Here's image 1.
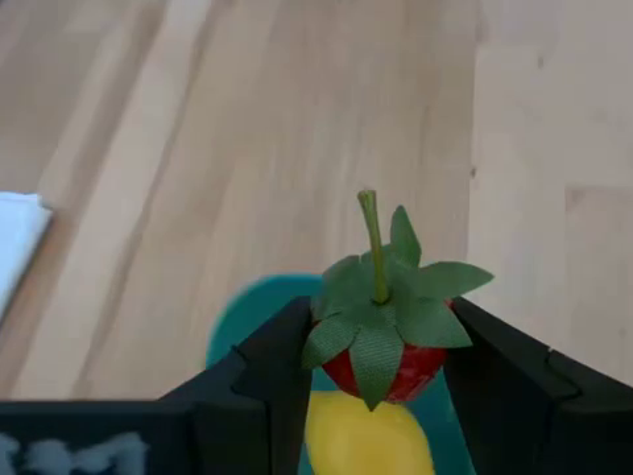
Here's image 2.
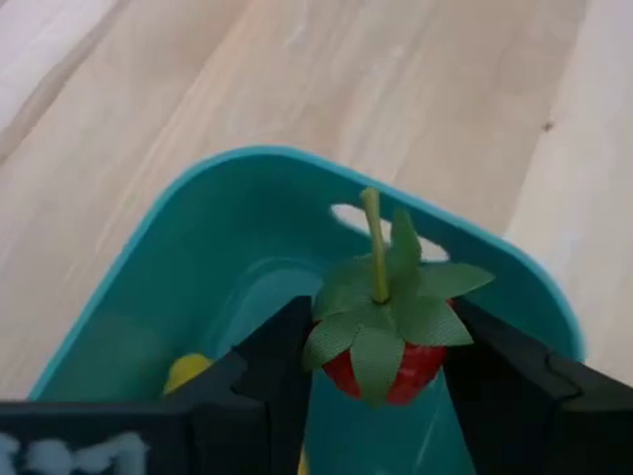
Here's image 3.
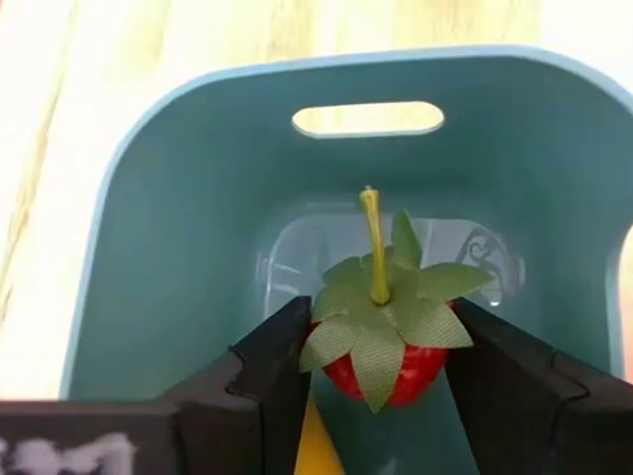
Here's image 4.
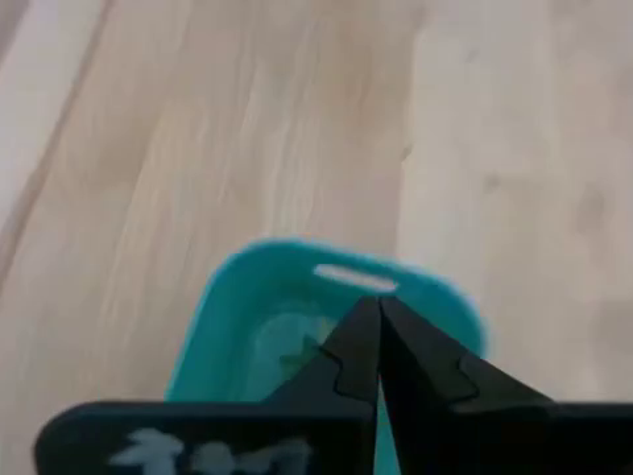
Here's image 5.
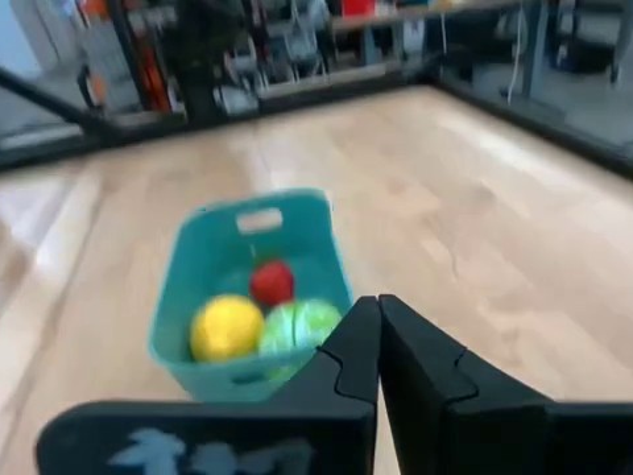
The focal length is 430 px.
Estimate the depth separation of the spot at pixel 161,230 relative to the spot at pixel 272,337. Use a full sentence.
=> Measured from the camera, the spot at pixel 161,230 sits behind the spot at pixel 272,337 by 19.9 cm.
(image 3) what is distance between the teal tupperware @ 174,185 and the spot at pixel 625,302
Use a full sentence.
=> The distance from the teal tupperware @ 174,185 to the spot at pixel 625,302 is 12.2 cm.
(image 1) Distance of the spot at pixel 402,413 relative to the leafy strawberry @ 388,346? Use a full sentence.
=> In the real scene, the leafy strawberry @ 388,346 and the spot at pixel 402,413 are separated by 9.6 cm, point to point.
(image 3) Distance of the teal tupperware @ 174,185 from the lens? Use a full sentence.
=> From where the picture was taken, the teal tupperware @ 174,185 is about 10.4 cm away.
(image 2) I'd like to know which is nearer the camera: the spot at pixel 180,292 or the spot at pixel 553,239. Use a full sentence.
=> Of the spot at pixel 180,292 and the spot at pixel 553,239, the one in front from the camera's view is the spot at pixel 180,292.
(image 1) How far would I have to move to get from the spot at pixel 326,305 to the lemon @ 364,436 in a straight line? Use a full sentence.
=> The estimated distance from the lemon @ 364,436 to the spot at pixel 326,305 is 8.9 cm.
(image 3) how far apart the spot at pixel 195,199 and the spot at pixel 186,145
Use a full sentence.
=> The estimated distance from the spot at pixel 186,145 to the spot at pixel 195,199 is 1.6 cm.
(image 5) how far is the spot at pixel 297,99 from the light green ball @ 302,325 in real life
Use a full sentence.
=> The straight-line distance between the light green ball @ 302,325 and the spot at pixel 297,99 is 52.4 cm.
